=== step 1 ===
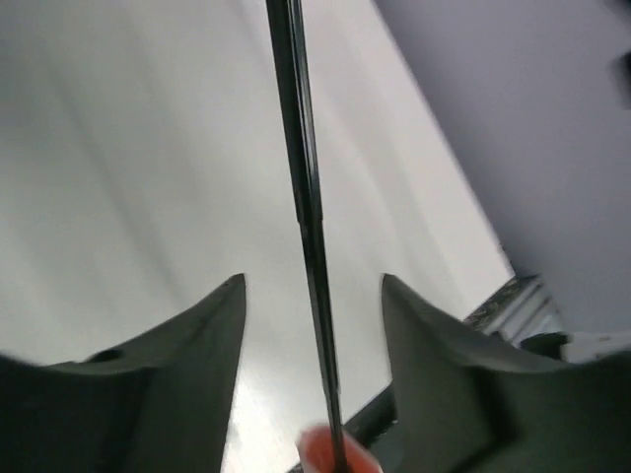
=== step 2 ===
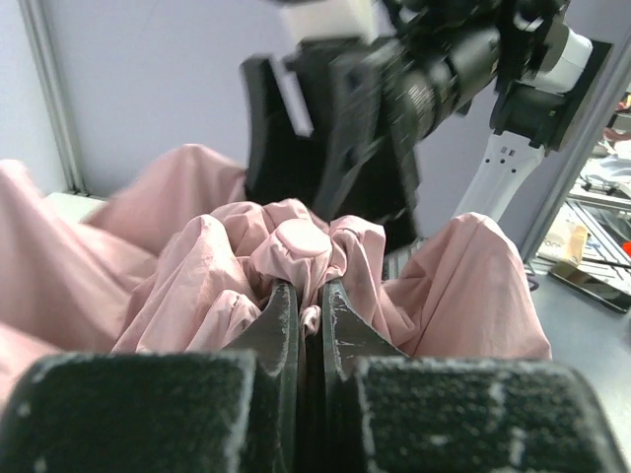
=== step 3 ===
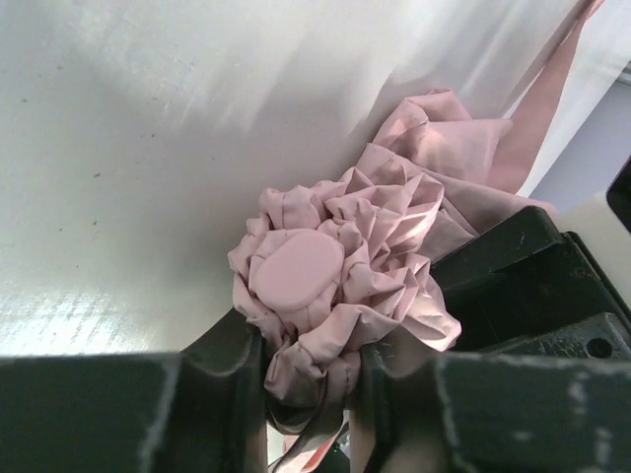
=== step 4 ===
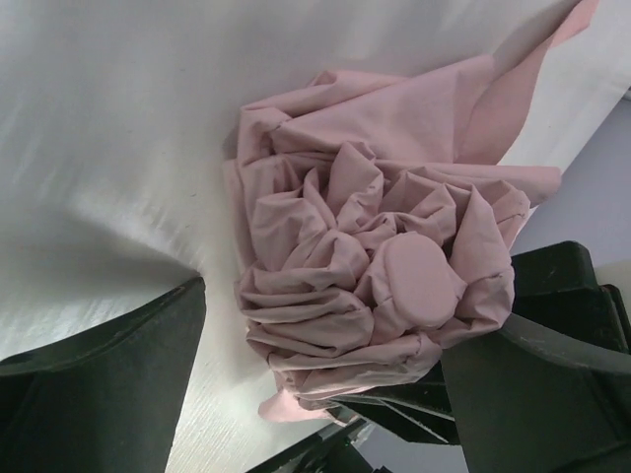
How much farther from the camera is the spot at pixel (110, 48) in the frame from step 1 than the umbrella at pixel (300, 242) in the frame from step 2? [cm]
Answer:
26.2 centimeters.
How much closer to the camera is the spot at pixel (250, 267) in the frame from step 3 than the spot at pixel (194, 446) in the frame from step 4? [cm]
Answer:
13.0 centimeters.
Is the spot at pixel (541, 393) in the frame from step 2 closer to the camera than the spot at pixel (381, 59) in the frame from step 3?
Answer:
Yes.
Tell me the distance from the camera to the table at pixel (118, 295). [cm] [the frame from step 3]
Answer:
10.4 centimeters.
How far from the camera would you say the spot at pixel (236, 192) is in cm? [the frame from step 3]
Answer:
11.5 centimeters.
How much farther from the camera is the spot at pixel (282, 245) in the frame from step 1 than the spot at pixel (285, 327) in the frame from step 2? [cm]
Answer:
33.6 centimeters.
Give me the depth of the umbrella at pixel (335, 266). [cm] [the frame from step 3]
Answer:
9.8 centimeters.
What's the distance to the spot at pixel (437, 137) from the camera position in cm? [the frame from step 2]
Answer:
72.8 centimeters.
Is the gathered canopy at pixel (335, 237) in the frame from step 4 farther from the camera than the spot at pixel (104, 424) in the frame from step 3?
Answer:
Yes.
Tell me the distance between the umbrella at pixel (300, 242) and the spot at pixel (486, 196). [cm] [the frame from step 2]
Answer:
41.7 centimeters.
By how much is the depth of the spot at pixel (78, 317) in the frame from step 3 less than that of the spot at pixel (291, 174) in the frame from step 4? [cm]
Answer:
2.2 centimeters.
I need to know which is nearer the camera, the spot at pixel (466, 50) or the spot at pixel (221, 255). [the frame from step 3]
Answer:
The spot at pixel (221, 255).
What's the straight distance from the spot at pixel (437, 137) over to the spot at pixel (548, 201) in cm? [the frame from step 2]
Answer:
25.6 centimeters.
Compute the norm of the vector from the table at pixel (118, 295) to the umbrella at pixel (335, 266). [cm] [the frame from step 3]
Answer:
5.9 centimeters.
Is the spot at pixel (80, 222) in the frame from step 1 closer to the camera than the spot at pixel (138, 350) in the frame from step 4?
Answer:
No.
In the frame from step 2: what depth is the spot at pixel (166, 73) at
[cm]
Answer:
73.7 centimeters.
